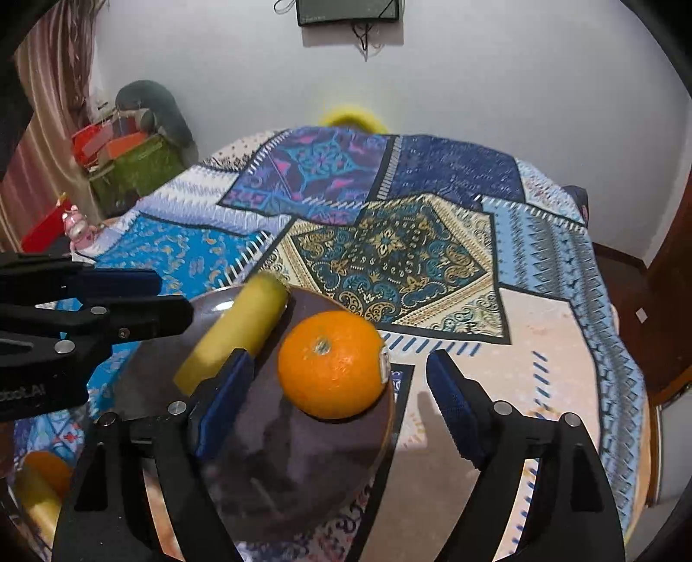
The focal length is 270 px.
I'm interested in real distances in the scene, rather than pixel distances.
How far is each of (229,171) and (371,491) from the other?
0.43 m

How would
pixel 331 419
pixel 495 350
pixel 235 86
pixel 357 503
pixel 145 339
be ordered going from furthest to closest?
pixel 235 86 > pixel 495 350 > pixel 331 419 > pixel 357 503 > pixel 145 339

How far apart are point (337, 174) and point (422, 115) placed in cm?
85.4

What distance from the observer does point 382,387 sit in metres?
0.14

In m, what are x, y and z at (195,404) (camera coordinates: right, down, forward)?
(-0.046, 0.038, 0.072)

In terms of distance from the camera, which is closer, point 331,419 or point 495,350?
point 331,419

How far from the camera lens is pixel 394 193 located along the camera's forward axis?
32.2 centimetres

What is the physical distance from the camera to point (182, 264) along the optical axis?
264mm

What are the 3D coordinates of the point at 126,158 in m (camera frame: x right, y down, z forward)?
(-1.032, -0.625, 0.885)

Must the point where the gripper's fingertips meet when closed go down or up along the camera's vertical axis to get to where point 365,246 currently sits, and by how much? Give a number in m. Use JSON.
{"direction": "up", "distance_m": 0.075}

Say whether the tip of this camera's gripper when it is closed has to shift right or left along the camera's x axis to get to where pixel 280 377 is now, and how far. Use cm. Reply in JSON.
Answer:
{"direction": "left", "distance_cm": 3.4}

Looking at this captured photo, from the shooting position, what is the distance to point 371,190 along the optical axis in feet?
1.12

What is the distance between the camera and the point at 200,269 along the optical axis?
0.834ft

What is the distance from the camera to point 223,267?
0.24m

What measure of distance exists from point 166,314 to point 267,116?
127.8 centimetres

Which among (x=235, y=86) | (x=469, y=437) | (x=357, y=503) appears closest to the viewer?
(x=469, y=437)

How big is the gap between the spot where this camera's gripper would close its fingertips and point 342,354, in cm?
0.4

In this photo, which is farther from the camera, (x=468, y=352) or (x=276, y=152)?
(x=276, y=152)

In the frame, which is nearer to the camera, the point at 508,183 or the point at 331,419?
the point at 331,419

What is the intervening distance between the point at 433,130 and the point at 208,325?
3.780ft

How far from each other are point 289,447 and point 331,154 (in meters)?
0.40

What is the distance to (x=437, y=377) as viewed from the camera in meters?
0.10

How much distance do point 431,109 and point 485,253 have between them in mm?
974

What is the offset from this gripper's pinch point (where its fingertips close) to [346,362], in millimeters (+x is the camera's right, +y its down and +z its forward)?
(3, 1, 0)

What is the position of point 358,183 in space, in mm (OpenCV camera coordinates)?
(28, -145, 358)

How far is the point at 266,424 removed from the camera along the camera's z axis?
0.480 feet

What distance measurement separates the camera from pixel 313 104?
3.212ft
